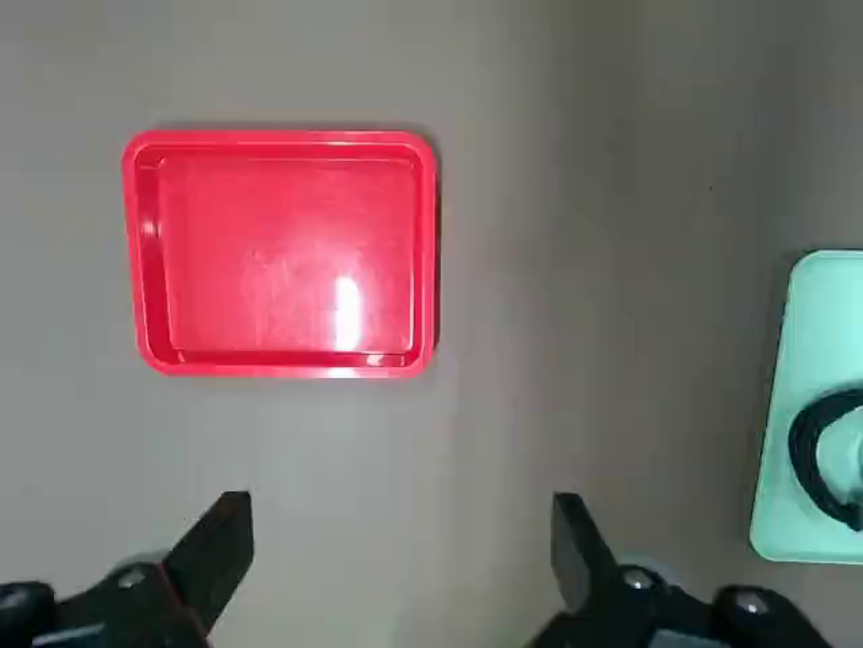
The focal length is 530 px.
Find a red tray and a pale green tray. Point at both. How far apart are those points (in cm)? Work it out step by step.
Red tray: at (283, 259), depth ≈ 59.1 cm
Pale green tray: at (819, 361), depth ≈ 60.5 cm
Gap in the image plane ≈ 63.0 cm
Depth gap = 60.5 - 59.1 = 1.4 cm
Straight-line distance = sqrt(gap in the image plane^2 + depth gap^2) = sqrt(63.0^2 + 1.4^2) = 63.0 cm
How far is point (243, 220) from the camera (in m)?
0.584
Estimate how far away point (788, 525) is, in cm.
63.8
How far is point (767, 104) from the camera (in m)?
0.557
